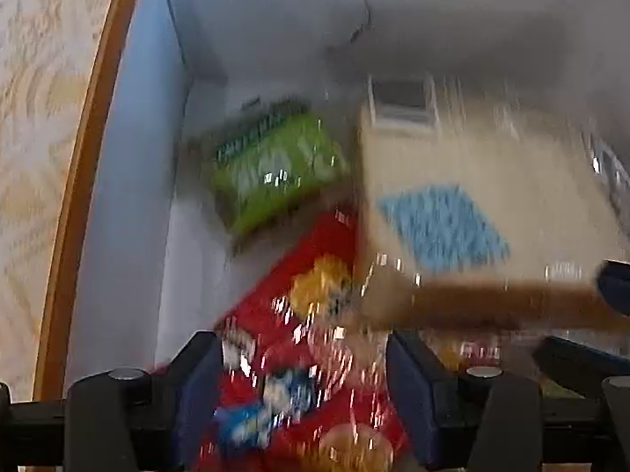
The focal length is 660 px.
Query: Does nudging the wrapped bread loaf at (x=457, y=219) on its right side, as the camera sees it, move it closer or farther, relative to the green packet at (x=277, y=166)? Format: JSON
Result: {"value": "closer"}
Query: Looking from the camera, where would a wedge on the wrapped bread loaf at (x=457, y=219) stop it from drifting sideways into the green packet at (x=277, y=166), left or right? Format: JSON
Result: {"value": "left"}
